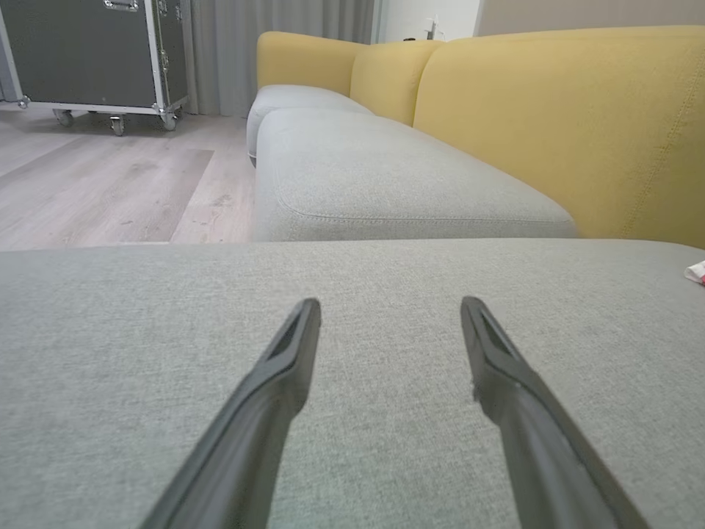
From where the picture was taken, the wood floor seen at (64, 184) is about 1475 mm away.
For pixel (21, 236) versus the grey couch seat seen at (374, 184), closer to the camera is the grey couch seat seen at (374, 184).
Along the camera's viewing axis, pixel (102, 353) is 183 mm out.
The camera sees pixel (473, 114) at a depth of 1085 mm.
